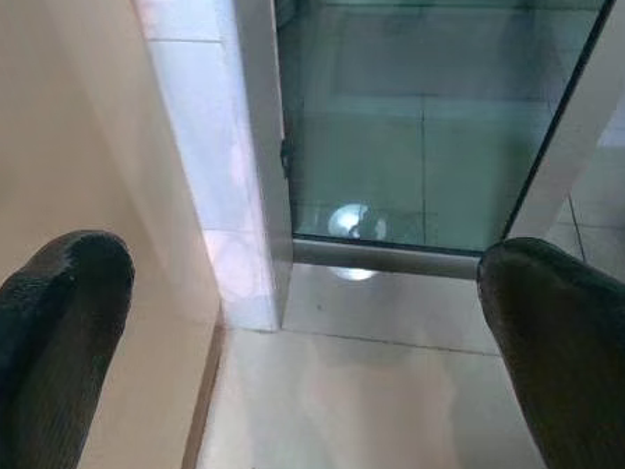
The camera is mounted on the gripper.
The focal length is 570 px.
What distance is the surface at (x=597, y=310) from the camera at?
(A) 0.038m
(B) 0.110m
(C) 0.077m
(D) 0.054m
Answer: (C)
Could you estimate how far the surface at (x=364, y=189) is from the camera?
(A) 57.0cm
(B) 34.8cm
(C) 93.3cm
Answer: (C)
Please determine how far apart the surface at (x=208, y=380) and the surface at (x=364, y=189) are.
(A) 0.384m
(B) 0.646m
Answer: (A)
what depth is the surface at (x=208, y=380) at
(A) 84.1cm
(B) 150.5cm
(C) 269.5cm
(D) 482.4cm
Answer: (A)
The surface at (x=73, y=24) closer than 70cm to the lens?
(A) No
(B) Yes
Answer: (B)
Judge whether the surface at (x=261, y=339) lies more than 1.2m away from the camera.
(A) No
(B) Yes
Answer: (A)
